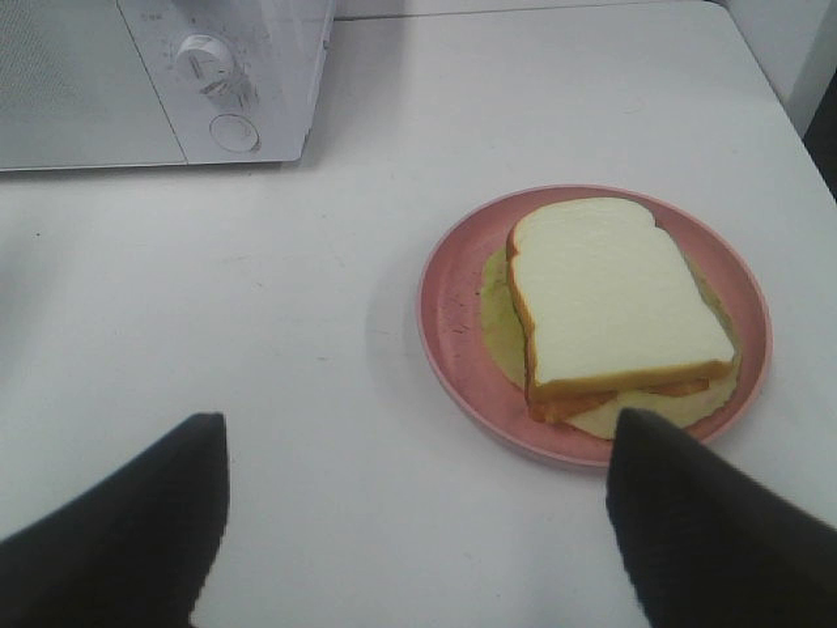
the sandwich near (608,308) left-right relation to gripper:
Right.
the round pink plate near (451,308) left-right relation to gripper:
Right.
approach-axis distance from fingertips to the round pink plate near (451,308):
0.28 metres.
